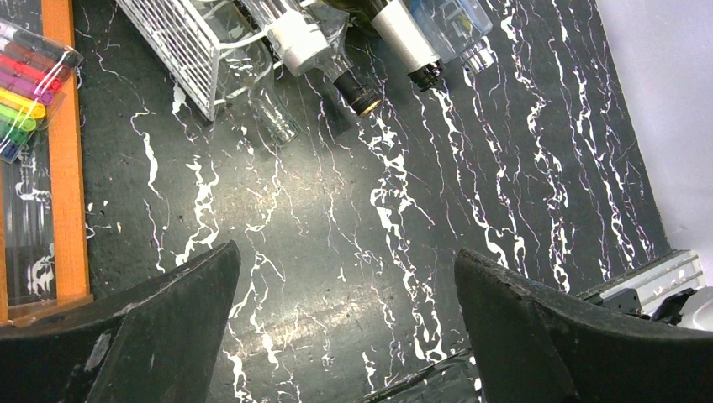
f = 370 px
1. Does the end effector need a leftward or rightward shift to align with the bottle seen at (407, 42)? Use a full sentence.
The lateral correction needed for the bottle seen at (407, 42) is to the right.
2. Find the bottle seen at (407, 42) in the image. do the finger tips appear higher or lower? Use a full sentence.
In the image, the finger tips appear lower than the bottle seen at (407, 42).
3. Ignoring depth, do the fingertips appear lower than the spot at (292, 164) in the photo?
Yes.
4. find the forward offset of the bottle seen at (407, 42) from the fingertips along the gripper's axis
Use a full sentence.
Ignoring sideways offset, the bottle seen at (407, 42) is ahead of the fingertips along the gripper's pointing direction by 20.2cm.
